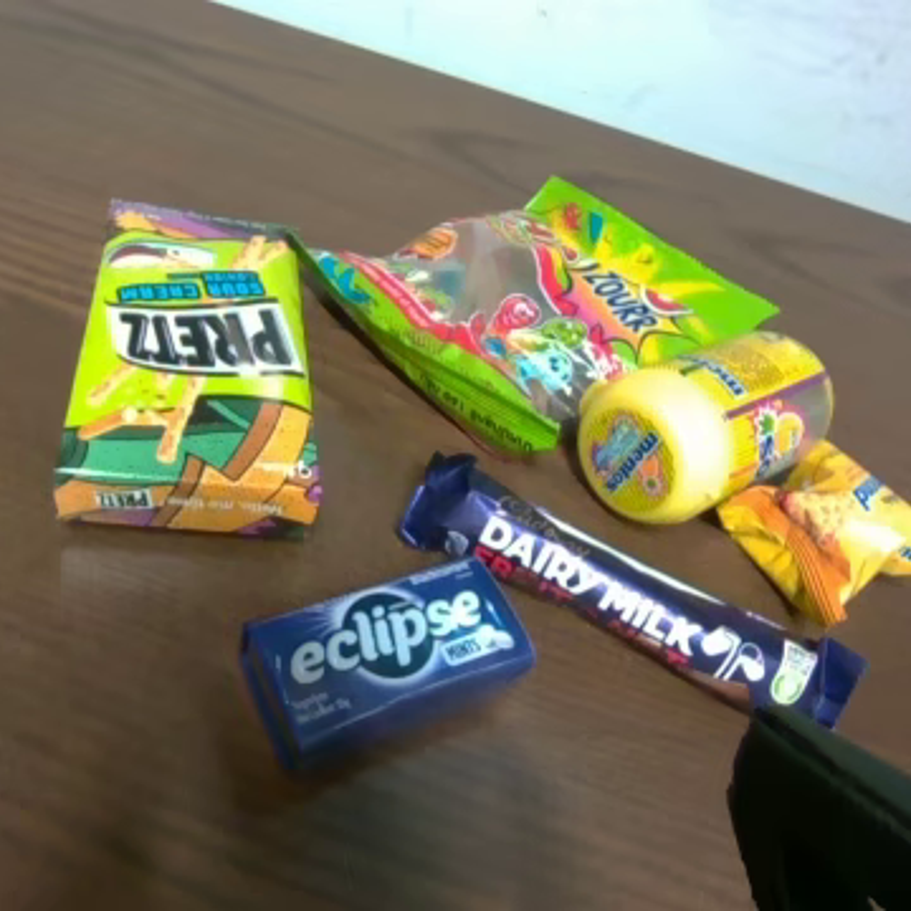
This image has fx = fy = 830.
The forward offset of the small yellow packet from the gripper's fingertips along the tool axis is 17 centimetres.
Measured sideways from the fingers, the position of the small yellow packet is 16 centimetres right.
